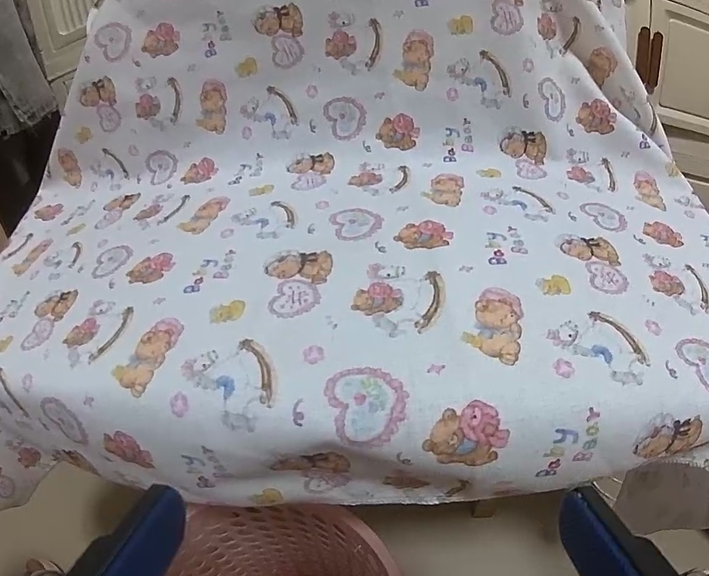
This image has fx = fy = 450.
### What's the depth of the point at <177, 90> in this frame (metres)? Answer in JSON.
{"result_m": 0.328}

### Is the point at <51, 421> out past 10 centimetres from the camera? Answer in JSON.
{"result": true}

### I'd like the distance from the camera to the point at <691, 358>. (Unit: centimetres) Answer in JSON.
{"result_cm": 16.8}

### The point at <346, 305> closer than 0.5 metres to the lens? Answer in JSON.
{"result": true}

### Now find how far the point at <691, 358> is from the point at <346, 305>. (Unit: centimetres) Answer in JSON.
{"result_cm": 17.4}

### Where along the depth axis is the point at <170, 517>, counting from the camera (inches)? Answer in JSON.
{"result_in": 3.5}

